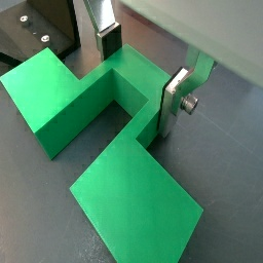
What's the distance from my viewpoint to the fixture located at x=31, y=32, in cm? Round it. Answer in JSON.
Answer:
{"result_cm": 20}
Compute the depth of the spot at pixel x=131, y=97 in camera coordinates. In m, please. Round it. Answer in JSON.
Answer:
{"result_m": 0.15}
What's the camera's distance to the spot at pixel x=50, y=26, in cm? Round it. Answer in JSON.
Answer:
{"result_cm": 21}
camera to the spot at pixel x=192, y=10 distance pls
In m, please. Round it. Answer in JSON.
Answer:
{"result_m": 0.06}
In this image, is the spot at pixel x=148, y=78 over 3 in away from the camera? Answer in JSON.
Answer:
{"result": true}
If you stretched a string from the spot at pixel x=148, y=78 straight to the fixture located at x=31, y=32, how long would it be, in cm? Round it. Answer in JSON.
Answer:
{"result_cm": 16}
